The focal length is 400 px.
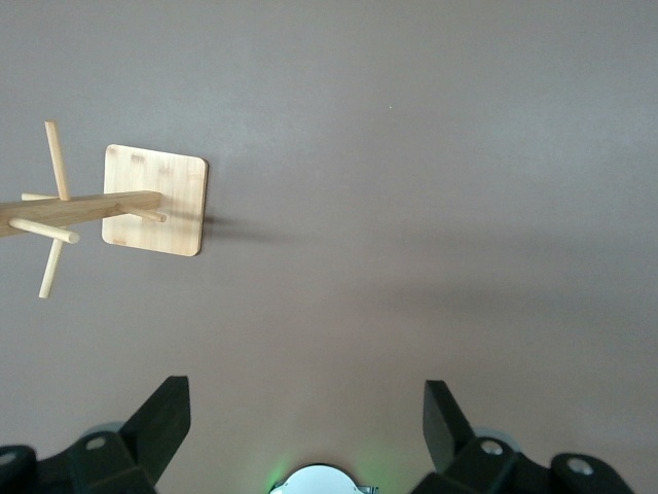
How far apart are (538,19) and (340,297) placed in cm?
51.8

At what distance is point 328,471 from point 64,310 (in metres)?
0.545

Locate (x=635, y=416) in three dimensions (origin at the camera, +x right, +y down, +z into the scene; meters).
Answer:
(0.532, 0.289, 0.693)

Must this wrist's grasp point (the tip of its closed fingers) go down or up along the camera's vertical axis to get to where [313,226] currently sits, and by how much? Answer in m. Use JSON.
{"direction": "up", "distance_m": 0.102}

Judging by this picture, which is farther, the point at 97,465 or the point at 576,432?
the point at 576,432

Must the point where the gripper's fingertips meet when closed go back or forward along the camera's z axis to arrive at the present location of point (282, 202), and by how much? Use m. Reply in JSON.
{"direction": "forward", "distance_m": 0.476}

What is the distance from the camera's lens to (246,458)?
72.6 cm

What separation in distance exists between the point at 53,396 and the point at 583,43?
3.456 ft

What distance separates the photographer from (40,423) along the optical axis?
72.3cm

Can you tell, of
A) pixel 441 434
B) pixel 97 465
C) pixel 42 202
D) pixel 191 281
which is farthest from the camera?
pixel 191 281

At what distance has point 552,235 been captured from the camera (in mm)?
641

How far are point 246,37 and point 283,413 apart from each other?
62.2 centimetres

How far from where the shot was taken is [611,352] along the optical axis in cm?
67.4

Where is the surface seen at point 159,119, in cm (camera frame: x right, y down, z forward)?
(-27.1, -20.6, 62.2)

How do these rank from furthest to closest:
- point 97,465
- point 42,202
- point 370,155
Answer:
point 370,155 > point 42,202 > point 97,465

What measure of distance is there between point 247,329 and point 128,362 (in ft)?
0.735

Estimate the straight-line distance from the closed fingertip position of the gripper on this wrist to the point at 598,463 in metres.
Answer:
0.101

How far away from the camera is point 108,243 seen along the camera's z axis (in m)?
0.660

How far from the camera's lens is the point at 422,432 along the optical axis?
707mm

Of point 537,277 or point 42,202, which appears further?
point 537,277

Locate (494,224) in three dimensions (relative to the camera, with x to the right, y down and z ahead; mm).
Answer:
(260, -43, 639)

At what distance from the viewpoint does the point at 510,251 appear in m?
0.647

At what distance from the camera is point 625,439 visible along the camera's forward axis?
70.2cm

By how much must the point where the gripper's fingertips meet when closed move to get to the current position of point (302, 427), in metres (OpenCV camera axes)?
(-0.042, 0.253, 0.547)

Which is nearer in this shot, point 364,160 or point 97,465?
point 97,465

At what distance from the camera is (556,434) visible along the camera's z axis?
70.2 centimetres

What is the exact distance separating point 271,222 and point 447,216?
0.283 meters
